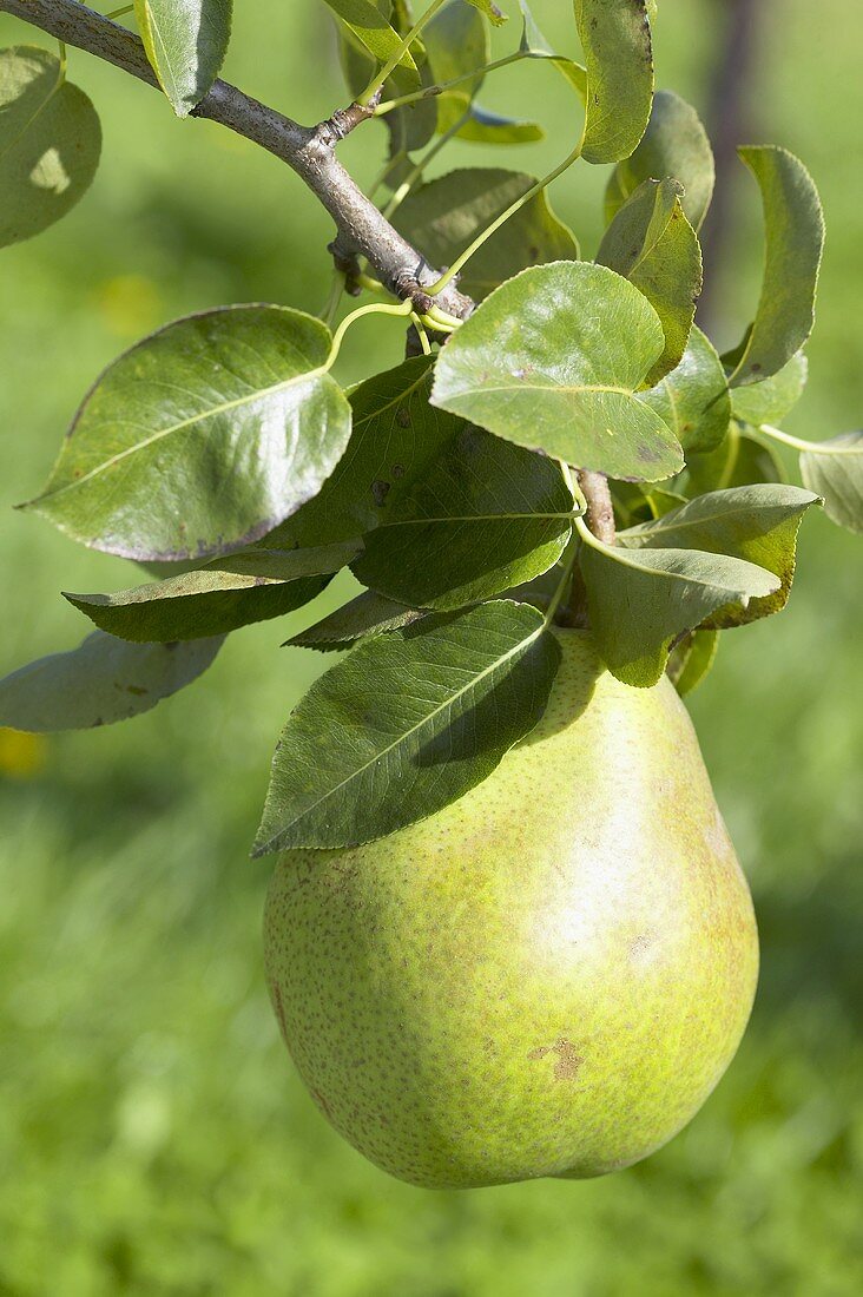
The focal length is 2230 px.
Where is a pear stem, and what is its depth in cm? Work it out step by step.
Position in the image: (603, 533)
Edge pixels: (574, 627), (603, 474)
Span in pixels = sqrt((603 - 574)**2 + (627 - 474)**2) = 156 px
Physical span ~ 2.9 cm
Depth = focal length * physical span / span in pixels = 2230 * 2.9 / 156 = 41.5 cm
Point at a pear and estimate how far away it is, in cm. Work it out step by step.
Position in the image: (526, 954)
Edge pixels: (350, 1140), (705, 770)
Span in pixels = sqrt((705 - 350)**2 + (1140 - 770)**2) = 513 px
Physical span ~ 9.6 cm
Depth = focal length * physical span / span in pixels = 2230 * 9.6 / 513 = 41.7 cm
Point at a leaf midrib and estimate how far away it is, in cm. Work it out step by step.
Position in the image: (183, 427)
Edge pixels: (38, 496), (323, 364)
Span in pixels = sqrt((323 - 38)**2 + (496 - 364)**2) = 314 px
Physical span ~ 5.0 cm
Depth = focal length * physical span / span in pixels = 2230 * 5.0 / 314 = 35.5 cm
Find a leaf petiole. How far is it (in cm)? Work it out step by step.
Position in the image: (360, 315)
Edge pixels: (322, 370), (409, 300)
Span in pixels = sqrt((409 - 322)**2 + (370 - 300)**2) = 112 px
Physical span ~ 1.9 cm
Depth = focal length * physical span / span in pixels = 2230 * 1.9 / 112 = 37.8 cm
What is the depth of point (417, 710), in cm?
39.2
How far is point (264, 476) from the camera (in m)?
0.35
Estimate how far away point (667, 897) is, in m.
0.42
